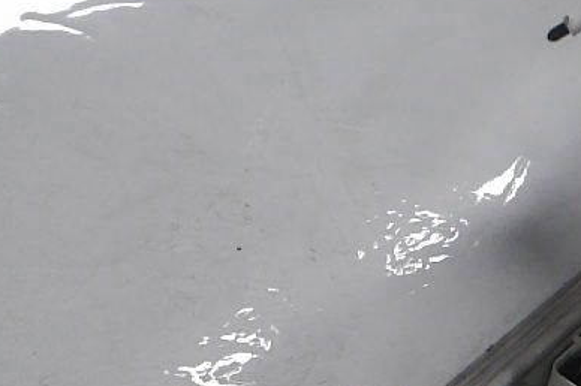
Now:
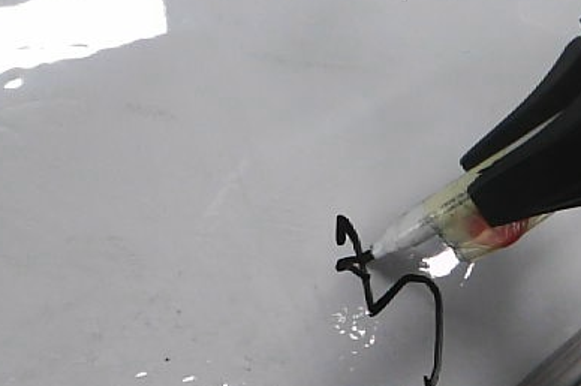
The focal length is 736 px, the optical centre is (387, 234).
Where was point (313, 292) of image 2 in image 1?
[371, 188]
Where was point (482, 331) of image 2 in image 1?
[536, 228]
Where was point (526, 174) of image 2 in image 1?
moved
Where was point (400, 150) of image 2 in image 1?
[452, 50]
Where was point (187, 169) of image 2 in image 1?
[248, 70]
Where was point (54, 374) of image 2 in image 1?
[138, 260]
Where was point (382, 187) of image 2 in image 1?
[435, 87]
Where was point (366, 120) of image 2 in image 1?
[417, 20]
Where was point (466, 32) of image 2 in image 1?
out of view
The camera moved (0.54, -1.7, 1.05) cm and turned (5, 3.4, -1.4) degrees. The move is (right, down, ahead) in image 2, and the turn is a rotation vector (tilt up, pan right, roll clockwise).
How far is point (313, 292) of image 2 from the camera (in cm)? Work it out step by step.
In image 1: (371, 188)
Lens distortion: small
Without the rotation = (371, 188) rotated by (-5, -3.4, 1.4) degrees = (328, 251)
Disparity in y = 251 - 292 = -41 px
Pixels from centre = 251 - 234 = 17 px
Depth = (focal length · move down - pixels from centre · move ahead) / disparity = (736 · (-1.7) - 17 · 1.05) / (-41) = (-1251.2 - 17.85) / (-41) = -1269.05 / (-41) = 31.0 cm
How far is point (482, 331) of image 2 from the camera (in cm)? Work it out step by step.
In image 1: (536, 228)
Lens distortion: small
Without the rotation = (536, 228) rotated by (-5, -3.4, 1.4) degrees = (491, 295)
Disparity in y = 295 - 331 = -36 px
Pixels from centre = 295 - 234 = 61 px
Depth = (focal length · move down - pixels from centre · move ahead) / disparity = (736 · (-1.7) - 61 · 1.05) / (-36) = (-1251.2 - 64.05) / (-36) = -1315.25 / (-36) = 36.5 cm
